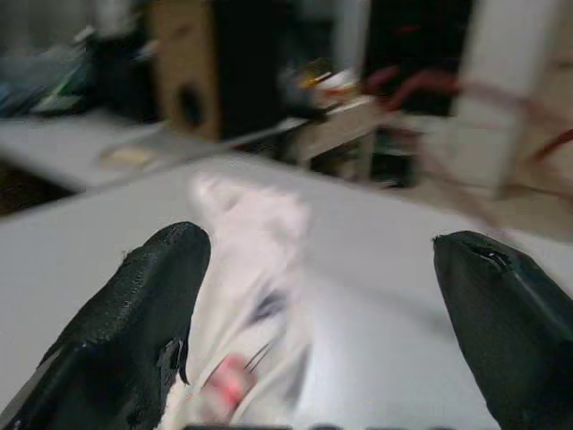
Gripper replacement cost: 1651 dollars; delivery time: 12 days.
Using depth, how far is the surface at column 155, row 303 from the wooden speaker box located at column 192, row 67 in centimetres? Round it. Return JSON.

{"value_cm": 88}

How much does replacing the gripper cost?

1651 dollars

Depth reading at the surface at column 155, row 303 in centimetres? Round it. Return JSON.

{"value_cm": 7}

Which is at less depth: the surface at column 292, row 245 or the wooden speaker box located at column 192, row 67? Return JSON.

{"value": "surface at column 292, row 245"}

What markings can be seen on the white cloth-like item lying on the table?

Blurry red and dark patches

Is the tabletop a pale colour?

Yes, it's pale grey

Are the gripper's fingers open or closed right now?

Open

